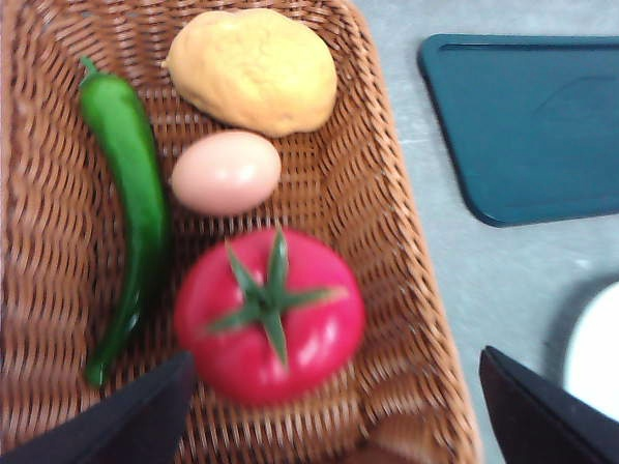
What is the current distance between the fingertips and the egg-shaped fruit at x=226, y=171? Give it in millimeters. 156mm.
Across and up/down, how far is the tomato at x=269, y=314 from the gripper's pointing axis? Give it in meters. Left: 0.029m, then down: 0.022m.
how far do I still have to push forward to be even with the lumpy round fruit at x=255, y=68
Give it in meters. 0.166m.
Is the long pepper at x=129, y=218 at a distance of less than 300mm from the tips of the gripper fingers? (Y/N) Y.
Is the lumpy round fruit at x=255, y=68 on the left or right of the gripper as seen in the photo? Left.
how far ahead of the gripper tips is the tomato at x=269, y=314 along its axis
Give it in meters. 0.066m.
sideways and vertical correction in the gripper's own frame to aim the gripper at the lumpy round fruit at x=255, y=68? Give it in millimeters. Left: 46mm, then up: 73mm.
